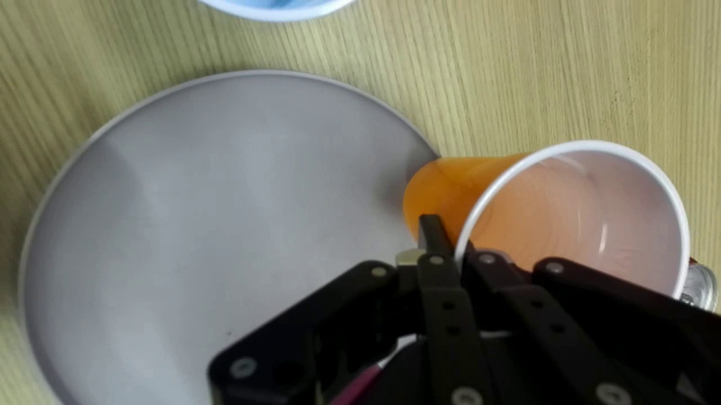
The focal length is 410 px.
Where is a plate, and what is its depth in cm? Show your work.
Location: (225, 219)
Edge pixels: (38, 357), (370, 98)
Size in pixels = sqrt((370 - 38)**2 + (357 - 98)**2) = 421 px
Actual size ~ 23.8 cm
Distance = focal length * actual size / size in pixels = 410 * 23.8 / 421 = 23.2 cm
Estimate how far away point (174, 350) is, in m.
0.255
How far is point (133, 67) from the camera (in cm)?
21.3
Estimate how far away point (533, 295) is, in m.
0.102
